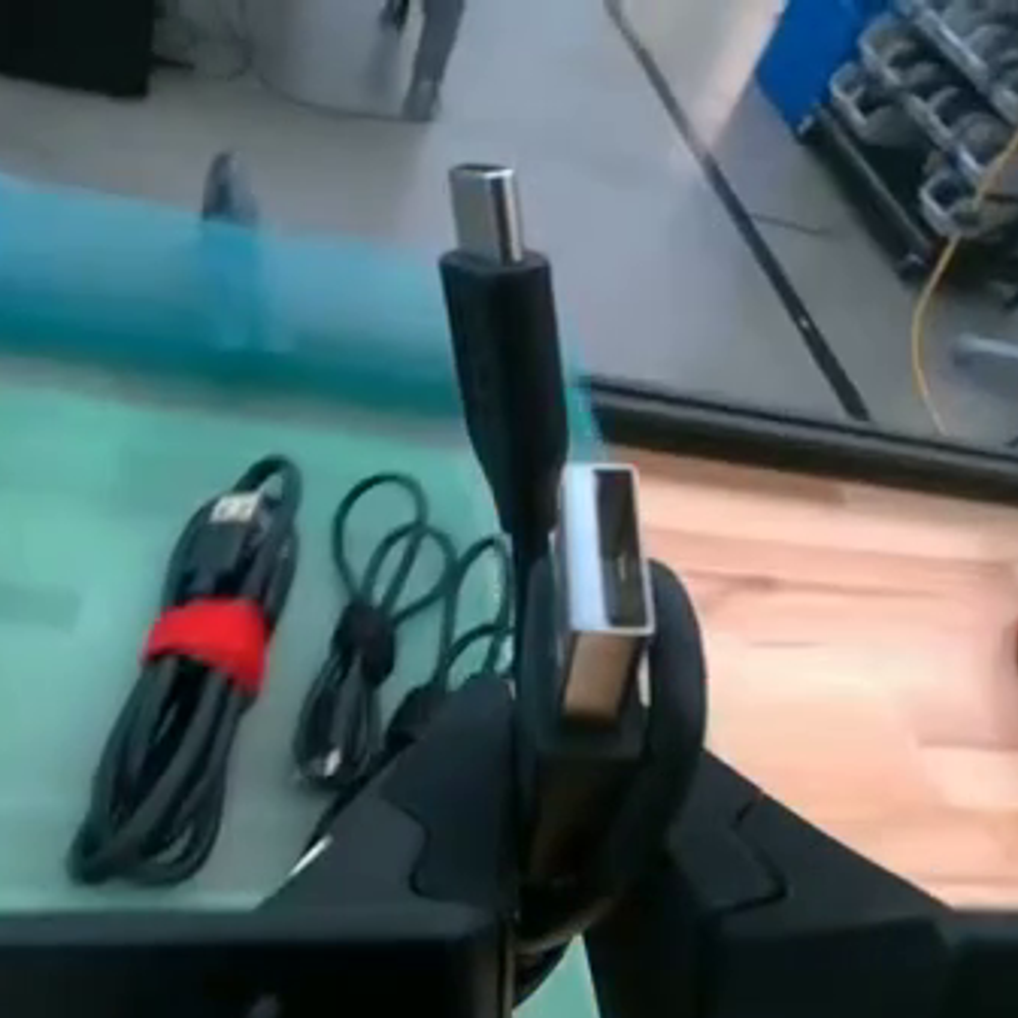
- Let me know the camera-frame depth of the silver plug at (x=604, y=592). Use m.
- 0.07 meters
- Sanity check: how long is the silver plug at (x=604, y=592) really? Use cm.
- 2 centimeters
